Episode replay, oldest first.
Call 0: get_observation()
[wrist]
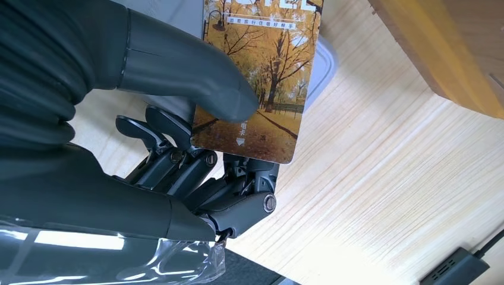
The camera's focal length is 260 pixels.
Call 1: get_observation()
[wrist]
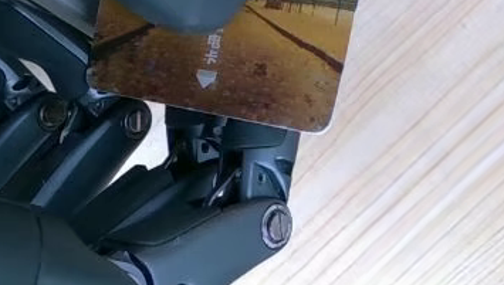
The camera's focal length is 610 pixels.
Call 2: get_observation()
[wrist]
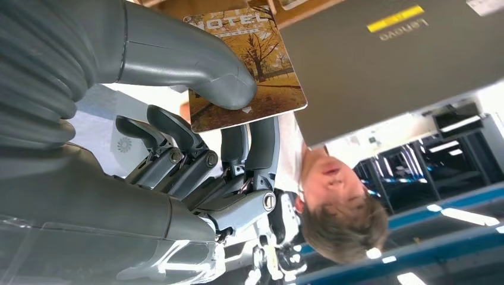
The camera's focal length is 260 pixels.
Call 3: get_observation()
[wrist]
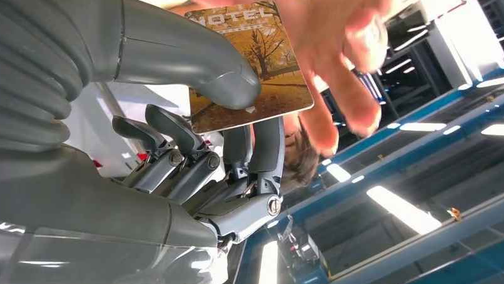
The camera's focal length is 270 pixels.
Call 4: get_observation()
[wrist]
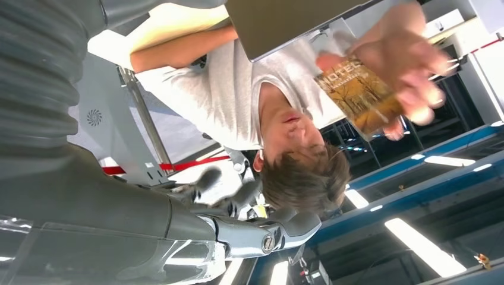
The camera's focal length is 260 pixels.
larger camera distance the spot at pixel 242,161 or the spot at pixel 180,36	The spot at pixel 242,161
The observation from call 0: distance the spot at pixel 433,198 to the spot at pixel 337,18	8in
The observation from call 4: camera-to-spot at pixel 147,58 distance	21in
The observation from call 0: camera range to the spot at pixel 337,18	8in
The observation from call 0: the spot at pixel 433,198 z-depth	11in
